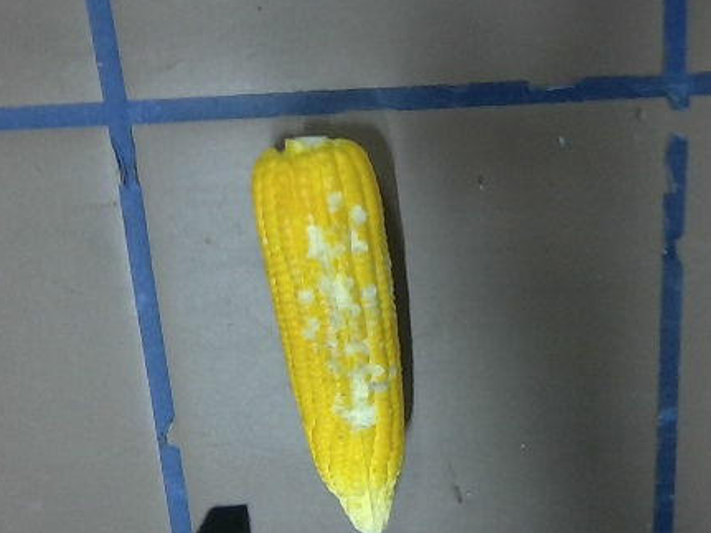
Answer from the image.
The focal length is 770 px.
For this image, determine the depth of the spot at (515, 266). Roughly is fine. 34 centimeters
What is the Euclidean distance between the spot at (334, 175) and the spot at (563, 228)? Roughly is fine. 11 centimeters
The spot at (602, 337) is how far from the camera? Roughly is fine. 35 centimeters
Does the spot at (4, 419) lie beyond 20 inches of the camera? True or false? false
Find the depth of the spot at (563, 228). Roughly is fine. 33 centimeters
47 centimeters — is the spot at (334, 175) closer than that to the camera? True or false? true
